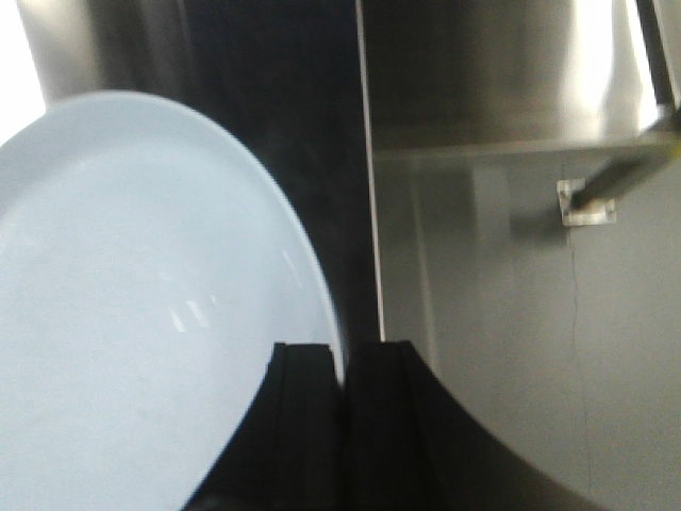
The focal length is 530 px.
viewer distance to the surface at x=160, y=471 (m) = 0.177
measured depth of the surface at x=487, y=248 (m) = 1.005
closer to camera (the surface at x=644, y=78 vs the surface at x=69, y=419) = surface at x=69, y=419
the surface at x=31, y=479 distance from viewpoint (m) = 0.182
additional distance the surface at x=487, y=58 beyond the surface at x=115, y=70 (m) = 0.458
